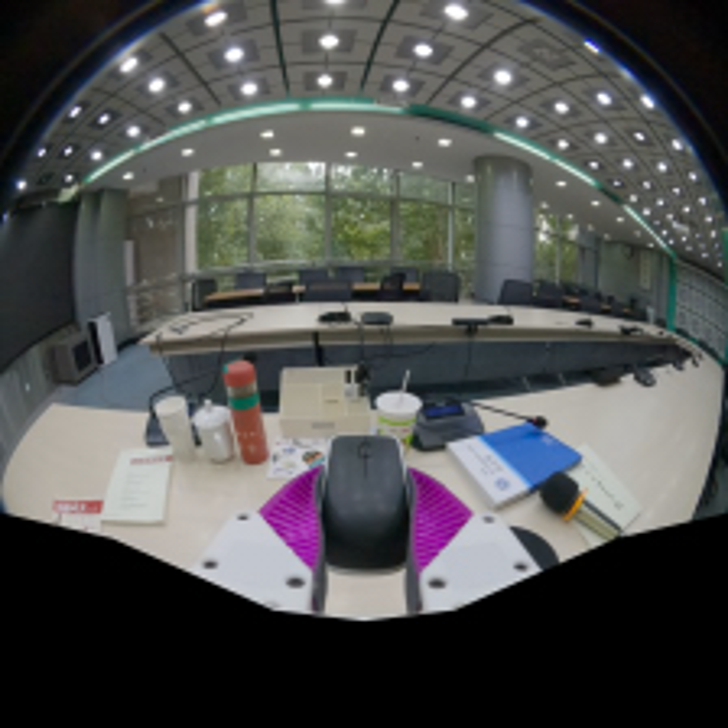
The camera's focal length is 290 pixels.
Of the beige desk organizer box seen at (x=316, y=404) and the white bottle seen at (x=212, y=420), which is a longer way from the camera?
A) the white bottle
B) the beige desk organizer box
B) the beige desk organizer box
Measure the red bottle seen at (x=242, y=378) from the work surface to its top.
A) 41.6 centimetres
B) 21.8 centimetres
B) 21.8 centimetres
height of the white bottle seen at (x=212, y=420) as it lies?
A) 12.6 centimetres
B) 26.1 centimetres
A) 12.6 centimetres
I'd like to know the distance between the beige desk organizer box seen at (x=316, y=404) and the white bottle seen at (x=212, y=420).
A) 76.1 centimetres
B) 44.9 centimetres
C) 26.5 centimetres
C) 26.5 centimetres
